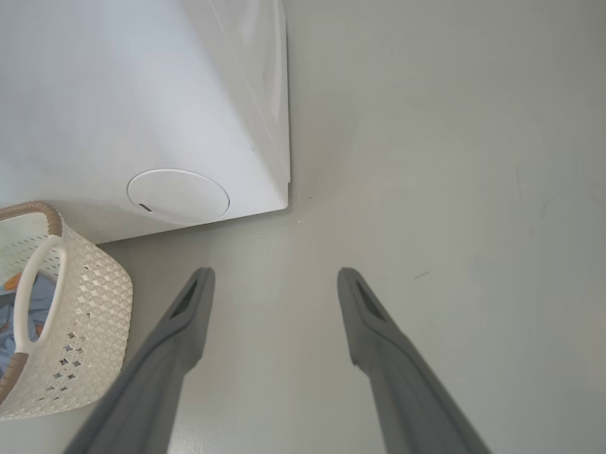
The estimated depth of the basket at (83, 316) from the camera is 27.9 cm.
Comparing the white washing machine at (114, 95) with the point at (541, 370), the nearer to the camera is the white washing machine at (114, 95).
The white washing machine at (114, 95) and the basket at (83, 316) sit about 21.6 cm from each other.
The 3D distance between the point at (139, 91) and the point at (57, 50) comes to 5.2 cm.
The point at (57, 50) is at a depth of 16.5 cm.
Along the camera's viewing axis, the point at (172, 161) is 26.8 cm out.
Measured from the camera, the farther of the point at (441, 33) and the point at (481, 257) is the point at (441, 33).
